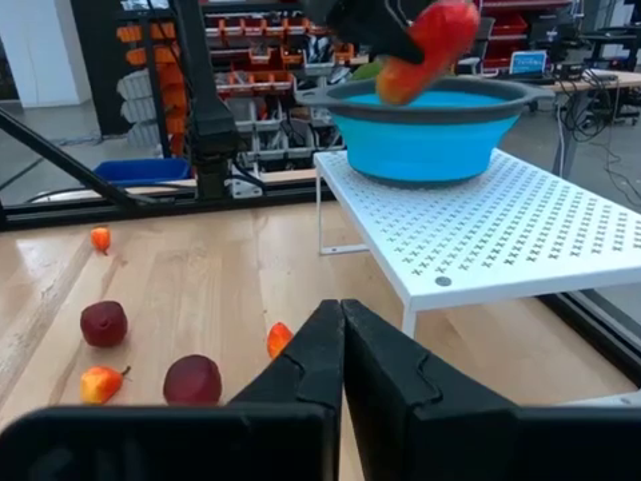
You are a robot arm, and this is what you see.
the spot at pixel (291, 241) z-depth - 63.3cm
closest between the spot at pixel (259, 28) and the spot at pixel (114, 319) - the spot at pixel (114, 319)
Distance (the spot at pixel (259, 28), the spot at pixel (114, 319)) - 205.3cm
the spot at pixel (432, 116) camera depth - 35.6cm
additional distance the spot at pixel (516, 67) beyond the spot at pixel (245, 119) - 42.8cm
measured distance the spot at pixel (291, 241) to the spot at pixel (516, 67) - 253.8cm
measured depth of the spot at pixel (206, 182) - 71.9cm
